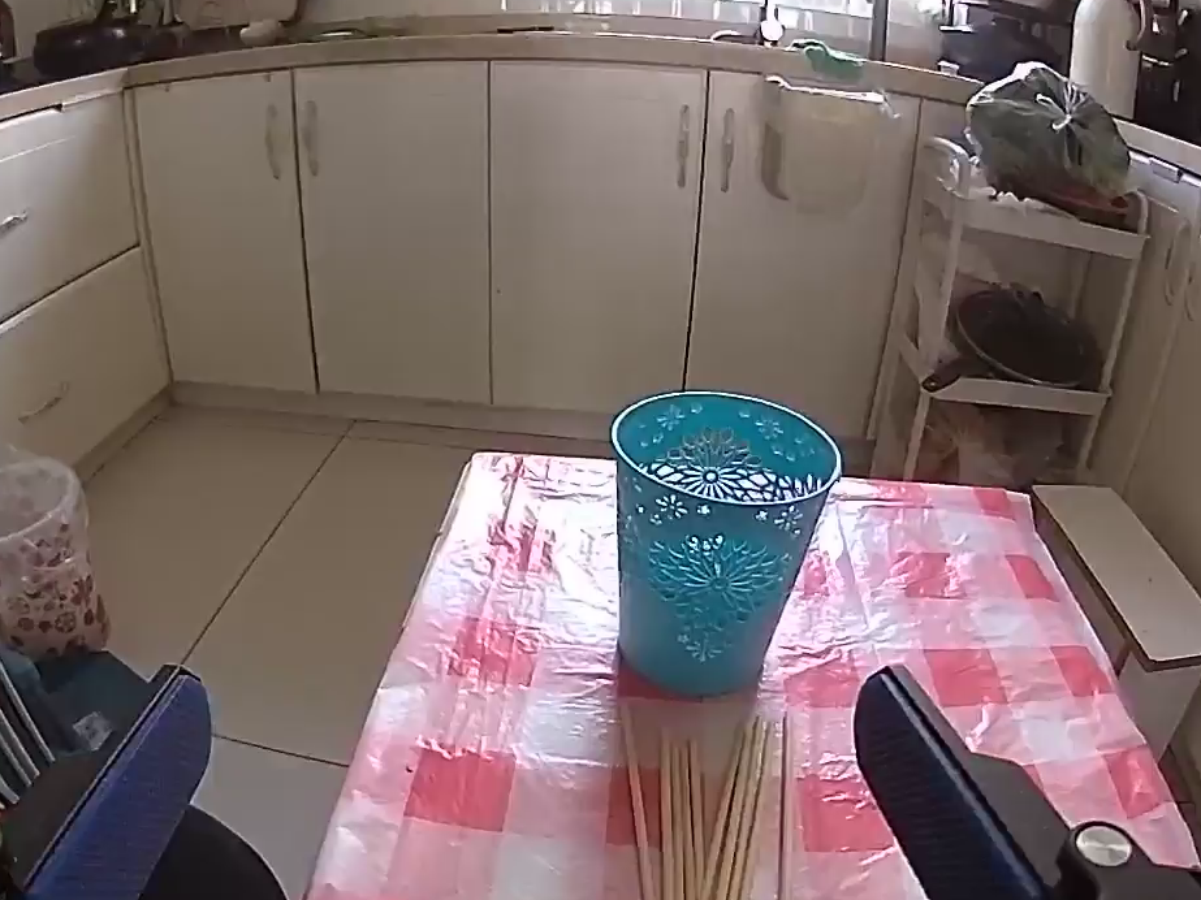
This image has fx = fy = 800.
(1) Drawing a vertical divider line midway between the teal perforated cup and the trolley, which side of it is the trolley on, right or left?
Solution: Right
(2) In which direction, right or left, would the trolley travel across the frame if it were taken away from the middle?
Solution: Right
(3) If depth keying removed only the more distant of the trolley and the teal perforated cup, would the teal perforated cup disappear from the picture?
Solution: No
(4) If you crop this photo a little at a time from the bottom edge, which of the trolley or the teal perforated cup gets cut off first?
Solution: The teal perforated cup
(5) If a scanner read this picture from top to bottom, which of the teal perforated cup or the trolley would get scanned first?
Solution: The trolley
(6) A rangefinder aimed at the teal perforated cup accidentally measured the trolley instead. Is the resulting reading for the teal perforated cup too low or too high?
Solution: Too high
